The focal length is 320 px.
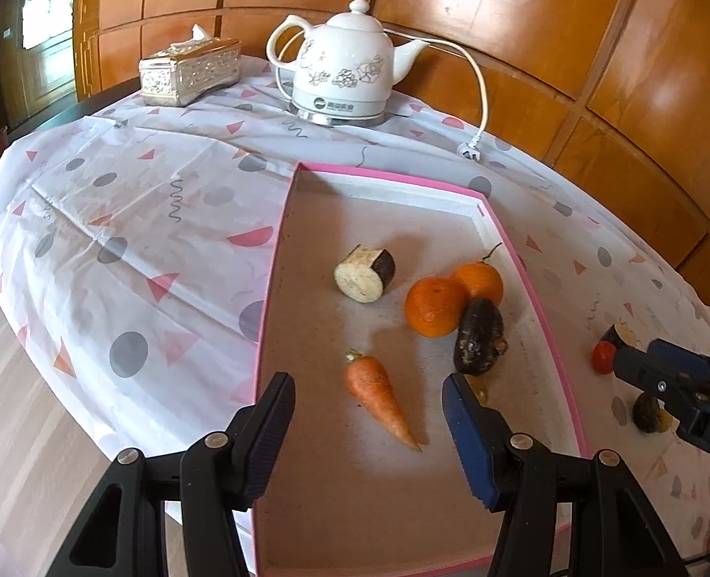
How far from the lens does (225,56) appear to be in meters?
0.414

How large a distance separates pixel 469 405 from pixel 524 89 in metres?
0.514

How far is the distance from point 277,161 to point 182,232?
0.434ft

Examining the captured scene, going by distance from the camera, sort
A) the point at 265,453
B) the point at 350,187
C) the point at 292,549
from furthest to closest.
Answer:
the point at 350,187, the point at 292,549, the point at 265,453

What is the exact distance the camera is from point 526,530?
41 millimetres

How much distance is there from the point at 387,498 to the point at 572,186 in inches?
20.85

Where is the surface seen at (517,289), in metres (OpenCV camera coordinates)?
(0.128, 0.001, 0.227)

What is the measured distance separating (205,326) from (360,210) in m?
0.165

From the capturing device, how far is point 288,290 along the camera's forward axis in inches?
8.08

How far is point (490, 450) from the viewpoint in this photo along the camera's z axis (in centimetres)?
6.9

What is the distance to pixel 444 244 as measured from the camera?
10.52 inches

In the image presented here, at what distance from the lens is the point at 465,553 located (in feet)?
0.382

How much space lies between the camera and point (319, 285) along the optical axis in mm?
213

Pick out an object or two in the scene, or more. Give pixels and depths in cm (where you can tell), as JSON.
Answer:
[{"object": "pink-rimmed tray", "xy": [273, 297]}, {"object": "dark wrinkled fruit", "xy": [479, 336], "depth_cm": 16.8}, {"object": "carrot", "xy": [375, 395], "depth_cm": 15.4}, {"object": "white electric kettle", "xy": [344, 76], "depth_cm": 34.5}, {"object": "eggplant slice", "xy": [365, 274], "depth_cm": 19.2}, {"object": "silver tissue box", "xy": [190, 71], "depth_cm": 37.0}]

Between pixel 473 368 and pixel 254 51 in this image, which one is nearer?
pixel 473 368

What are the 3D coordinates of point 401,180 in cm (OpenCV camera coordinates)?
(4.2, -10.1, 28.0)

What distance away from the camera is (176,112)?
1.225ft

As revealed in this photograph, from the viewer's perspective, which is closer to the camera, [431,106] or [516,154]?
[516,154]
